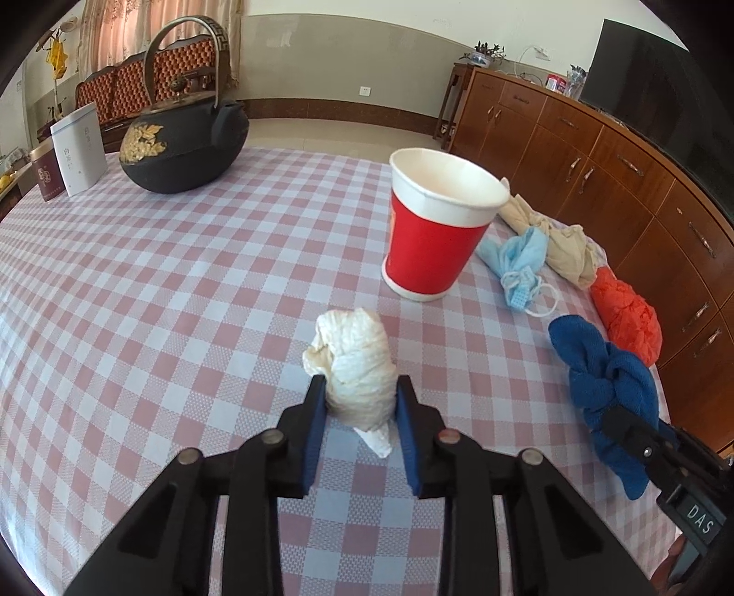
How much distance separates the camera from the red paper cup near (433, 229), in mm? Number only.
128
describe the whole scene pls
It's an indoor room seen from behind a black two-jaw gripper, which has a crumpled white item between its jaws above a checked tablecloth. A red and white paper cup stands beyond it, with a black kettle-style teapot to the left and blue, red, light blue and beige crumpled items along the right. In the background there's a long wooden cabinet with a dark screen on it, plus a tufted brown seat by a curtain.
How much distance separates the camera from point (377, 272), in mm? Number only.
189
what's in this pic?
A gripper holds a crumpled white wad over a checkered tablecloth, with a paper cup, a black teapot and some bundled cloths on the table.
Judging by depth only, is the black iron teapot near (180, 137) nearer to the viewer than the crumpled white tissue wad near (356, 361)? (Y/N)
N.
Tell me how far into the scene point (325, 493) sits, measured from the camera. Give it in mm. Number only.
102
